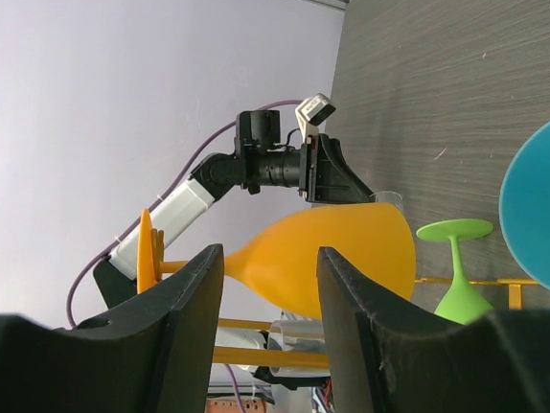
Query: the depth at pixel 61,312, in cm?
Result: about 86.9 centimetres
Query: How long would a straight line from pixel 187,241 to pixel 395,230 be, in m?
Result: about 0.736 metres
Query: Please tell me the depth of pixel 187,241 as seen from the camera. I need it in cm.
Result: about 91.4 centimetres
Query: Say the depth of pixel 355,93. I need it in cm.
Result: about 75.5 centimetres
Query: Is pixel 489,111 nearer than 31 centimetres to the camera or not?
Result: no
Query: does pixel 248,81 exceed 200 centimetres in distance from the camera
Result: no
